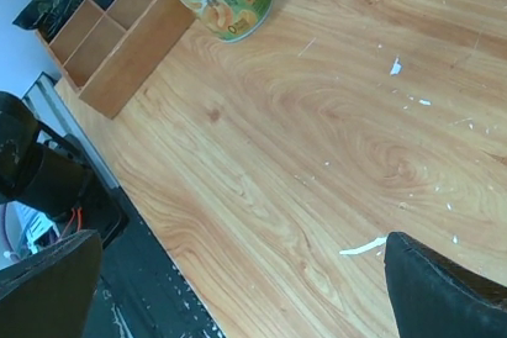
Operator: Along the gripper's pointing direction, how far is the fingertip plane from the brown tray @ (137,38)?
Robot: 37.6 centimeters
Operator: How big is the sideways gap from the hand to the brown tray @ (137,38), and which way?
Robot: left by 12.9 centimeters
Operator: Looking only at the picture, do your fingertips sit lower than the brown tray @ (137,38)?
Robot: yes
